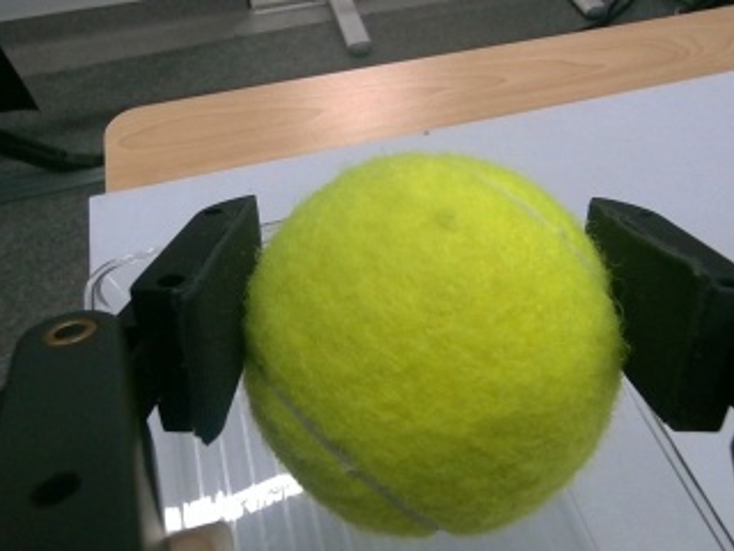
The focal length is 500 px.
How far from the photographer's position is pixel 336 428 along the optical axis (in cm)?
8.1

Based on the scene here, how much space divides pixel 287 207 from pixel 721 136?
0.938 feet

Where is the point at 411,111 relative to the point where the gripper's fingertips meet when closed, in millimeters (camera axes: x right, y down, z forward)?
(23, -115, 255)

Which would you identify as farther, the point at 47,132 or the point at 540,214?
the point at 47,132

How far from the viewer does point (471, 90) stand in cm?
37.5

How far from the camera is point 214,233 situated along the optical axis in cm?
9.4

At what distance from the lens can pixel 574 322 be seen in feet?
0.264

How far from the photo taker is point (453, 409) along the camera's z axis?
0.075 m

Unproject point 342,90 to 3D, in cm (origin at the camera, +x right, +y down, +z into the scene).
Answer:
(-1.8, -13.8, 37.4)

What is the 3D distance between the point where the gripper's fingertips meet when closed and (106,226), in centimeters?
22.8

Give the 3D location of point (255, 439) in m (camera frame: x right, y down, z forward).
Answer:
(-0.046, 0.068, 0.207)

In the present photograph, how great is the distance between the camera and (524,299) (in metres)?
0.078

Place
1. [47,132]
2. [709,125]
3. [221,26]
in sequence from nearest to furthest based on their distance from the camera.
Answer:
[709,125]
[47,132]
[221,26]

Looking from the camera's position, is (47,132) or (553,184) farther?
(47,132)

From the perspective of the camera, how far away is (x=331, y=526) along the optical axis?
0.624 feet

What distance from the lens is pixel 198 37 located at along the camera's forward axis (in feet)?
5.007

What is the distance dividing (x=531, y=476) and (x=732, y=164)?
1.048 ft

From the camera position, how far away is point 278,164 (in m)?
0.303

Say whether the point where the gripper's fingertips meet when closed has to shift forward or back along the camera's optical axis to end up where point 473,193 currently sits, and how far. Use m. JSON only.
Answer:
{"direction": "back", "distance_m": 0.022}

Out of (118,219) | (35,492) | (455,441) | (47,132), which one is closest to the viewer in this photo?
(35,492)

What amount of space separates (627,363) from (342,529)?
0.455 ft

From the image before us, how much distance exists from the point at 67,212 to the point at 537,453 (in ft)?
4.234

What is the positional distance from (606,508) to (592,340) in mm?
150

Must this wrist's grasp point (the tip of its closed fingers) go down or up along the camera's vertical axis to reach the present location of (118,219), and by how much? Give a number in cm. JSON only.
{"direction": "up", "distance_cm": 2.6}

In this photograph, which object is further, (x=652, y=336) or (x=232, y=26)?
(x=232, y=26)

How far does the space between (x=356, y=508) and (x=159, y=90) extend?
152.7cm

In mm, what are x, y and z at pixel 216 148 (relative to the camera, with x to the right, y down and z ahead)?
(-101, -86, 341)
